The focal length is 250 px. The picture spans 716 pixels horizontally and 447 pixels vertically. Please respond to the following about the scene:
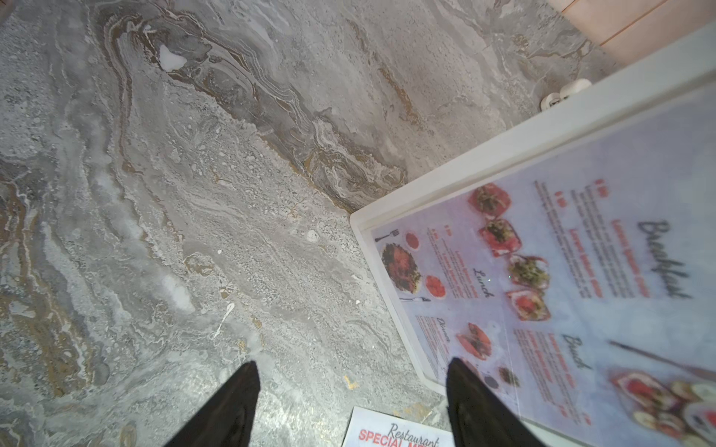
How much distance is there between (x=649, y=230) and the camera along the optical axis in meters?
0.082

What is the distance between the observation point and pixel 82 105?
189mm

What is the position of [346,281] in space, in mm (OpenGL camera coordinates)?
(-4, -45, -229)

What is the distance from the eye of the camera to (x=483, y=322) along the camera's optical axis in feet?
0.501

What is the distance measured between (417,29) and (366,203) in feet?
0.609

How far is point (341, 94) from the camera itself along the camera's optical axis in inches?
9.40

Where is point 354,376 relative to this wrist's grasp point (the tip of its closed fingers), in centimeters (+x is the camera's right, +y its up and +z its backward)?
(0.3, -7.3, -12.9)

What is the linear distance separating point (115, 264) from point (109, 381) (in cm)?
7.9

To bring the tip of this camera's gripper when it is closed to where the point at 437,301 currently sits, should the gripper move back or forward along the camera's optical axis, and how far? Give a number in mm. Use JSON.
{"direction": "forward", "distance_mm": 83}

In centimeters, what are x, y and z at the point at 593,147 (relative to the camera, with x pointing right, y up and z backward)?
(8.3, 2.6, -8.5)

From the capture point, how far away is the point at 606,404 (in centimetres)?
11.4

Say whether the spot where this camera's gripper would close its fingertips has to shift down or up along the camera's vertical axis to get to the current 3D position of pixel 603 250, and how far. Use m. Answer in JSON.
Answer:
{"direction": "up", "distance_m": 0.043}

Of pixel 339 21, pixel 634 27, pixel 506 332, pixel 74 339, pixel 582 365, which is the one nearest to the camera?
pixel 582 365

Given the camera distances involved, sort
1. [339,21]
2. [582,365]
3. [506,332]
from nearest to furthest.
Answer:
[582,365], [506,332], [339,21]

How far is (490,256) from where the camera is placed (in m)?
0.132

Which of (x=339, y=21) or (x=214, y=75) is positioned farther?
(x=339, y=21)

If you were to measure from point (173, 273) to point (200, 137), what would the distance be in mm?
105

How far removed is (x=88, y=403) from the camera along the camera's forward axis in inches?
7.01

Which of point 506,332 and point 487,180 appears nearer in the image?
point 487,180

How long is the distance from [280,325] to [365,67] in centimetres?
24.0

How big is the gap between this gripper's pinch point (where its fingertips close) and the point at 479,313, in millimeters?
96

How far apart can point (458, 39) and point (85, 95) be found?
0.346 meters

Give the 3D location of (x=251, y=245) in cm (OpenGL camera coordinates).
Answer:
(-8.4, -1.3, -21.1)

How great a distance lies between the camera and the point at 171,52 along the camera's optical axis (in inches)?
8.11

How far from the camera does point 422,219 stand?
16.1 cm

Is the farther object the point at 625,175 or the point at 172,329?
the point at 172,329

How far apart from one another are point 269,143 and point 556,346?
9.20 inches
